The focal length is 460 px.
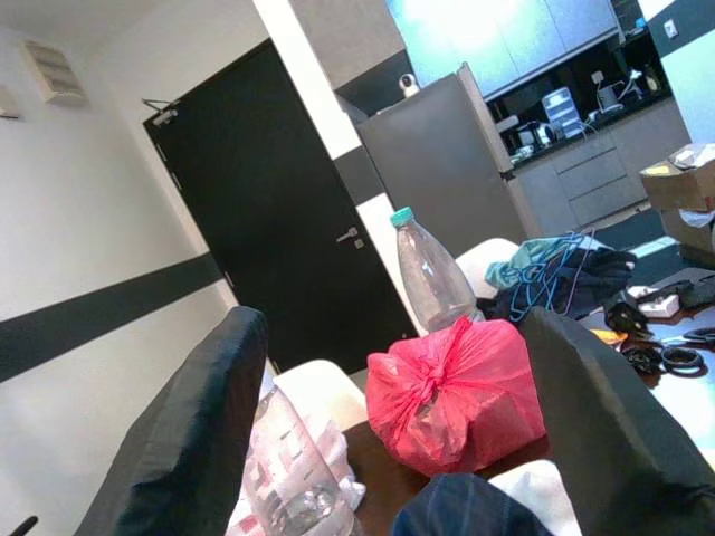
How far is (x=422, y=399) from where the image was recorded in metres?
0.41

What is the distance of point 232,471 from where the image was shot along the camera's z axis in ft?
0.26

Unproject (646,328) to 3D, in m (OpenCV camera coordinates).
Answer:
(0.328, 0.074, 0.522)

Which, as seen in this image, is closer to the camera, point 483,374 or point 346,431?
point 483,374

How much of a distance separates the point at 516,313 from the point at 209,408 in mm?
1086

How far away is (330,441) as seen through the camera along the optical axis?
52.8 cm

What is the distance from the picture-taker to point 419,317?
52.1 cm

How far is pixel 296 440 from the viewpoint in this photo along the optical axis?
37.1 centimetres

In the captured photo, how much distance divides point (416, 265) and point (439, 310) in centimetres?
5.8

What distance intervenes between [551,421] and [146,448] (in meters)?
0.07

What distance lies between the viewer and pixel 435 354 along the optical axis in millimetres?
434

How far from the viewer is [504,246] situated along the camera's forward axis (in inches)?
50.35

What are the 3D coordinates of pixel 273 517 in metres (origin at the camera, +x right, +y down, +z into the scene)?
(-0.065, 0.186, 0.333)

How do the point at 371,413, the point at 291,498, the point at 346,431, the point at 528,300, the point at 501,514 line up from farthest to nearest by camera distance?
the point at 528,300, the point at 346,431, the point at 371,413, the point at 291,498, the point at 501,514

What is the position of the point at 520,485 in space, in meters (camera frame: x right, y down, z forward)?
(0.089, 0.123, 0.253)

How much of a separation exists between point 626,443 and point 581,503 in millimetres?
22

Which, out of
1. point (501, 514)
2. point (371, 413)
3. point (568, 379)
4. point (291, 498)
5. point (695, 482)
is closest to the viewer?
point (695, 482)

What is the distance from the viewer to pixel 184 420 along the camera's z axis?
68 mm

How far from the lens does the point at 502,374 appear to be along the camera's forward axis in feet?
1.35

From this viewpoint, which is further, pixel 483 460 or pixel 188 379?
pixel 483 460

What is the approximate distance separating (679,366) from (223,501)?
1.579 ft

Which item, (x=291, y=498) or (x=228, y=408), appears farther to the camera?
(x=291, y=498)
